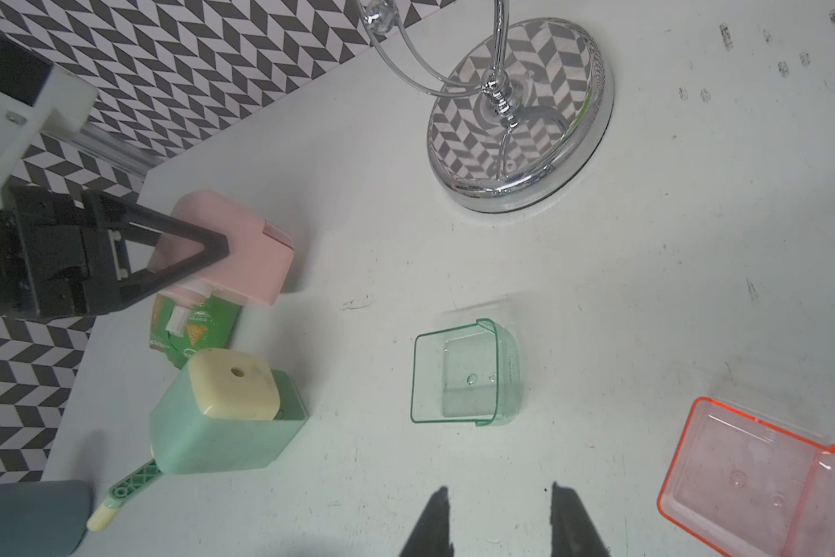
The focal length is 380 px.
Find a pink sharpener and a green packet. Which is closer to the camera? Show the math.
Pink sharpener: at (245, 279), depth ~ 31.2 cm
Green packet: at (184, 330), depth ~ 34.6 cm
Comparison: 31.2 < 34.6
Closer: pink sharpener
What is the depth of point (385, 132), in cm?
36.5
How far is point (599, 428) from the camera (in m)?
0.202
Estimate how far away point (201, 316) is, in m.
0.350
